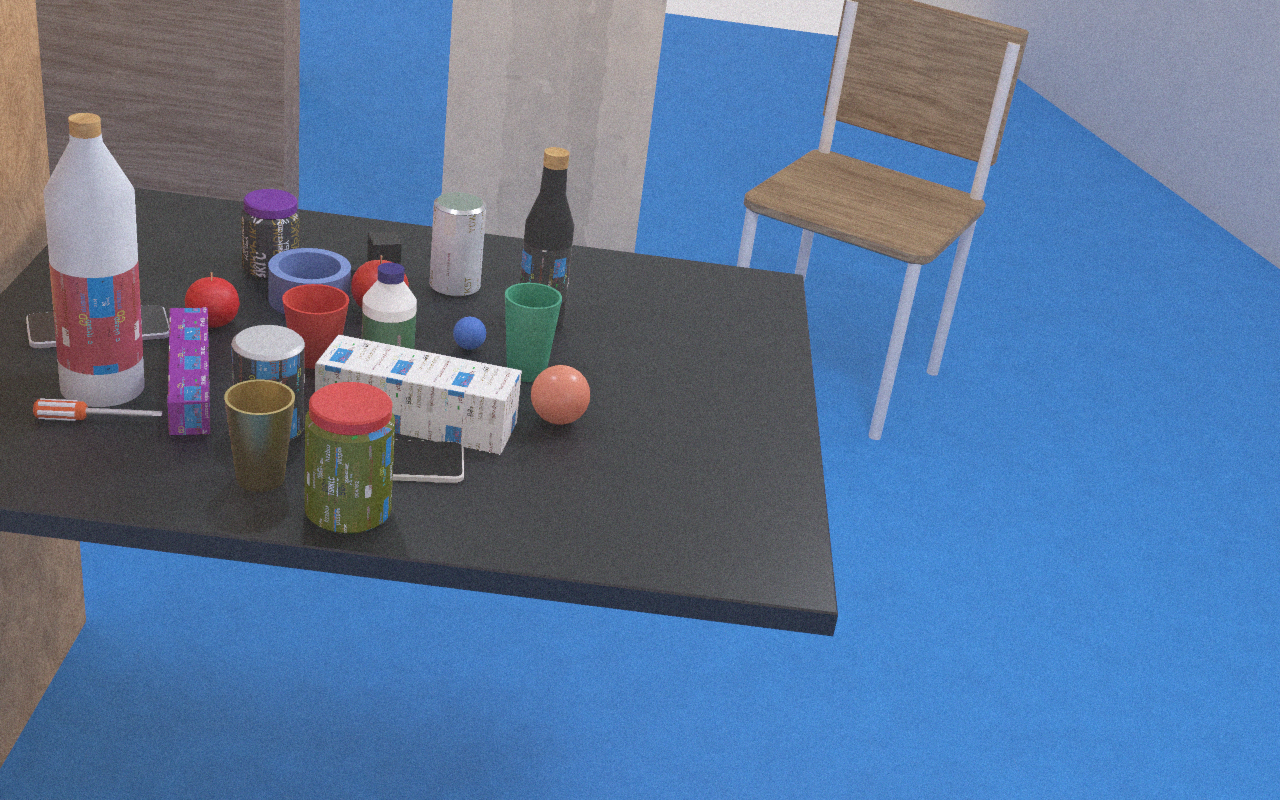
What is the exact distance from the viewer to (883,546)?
3010mm

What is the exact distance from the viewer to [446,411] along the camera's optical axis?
1.63 metres

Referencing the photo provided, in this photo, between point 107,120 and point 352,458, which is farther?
point 107,120

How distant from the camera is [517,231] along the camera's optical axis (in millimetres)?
3687

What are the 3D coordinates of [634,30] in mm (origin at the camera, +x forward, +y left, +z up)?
(3425, 12, 836)

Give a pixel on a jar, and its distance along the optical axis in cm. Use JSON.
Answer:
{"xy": [349, 457], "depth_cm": 143.9}

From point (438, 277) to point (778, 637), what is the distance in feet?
3.61

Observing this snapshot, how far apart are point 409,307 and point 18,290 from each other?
505 millimetres

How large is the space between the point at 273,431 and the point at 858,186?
216.3cm

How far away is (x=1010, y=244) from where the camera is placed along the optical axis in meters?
4.43

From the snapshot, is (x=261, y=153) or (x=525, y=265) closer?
(x=525, y=265)

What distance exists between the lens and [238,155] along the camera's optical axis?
12.410 ft

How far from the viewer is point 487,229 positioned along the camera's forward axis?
12.102 feet

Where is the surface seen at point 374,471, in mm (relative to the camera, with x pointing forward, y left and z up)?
(1460, 256, -69)

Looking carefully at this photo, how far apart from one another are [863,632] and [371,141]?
2444 millimetres

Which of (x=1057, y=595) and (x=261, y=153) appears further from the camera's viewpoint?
(x=261, y=153)

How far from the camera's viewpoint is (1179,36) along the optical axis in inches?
193.75

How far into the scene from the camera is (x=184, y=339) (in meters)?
1.70

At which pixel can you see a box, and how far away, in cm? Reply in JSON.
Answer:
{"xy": [188, 372], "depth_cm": 163.6}
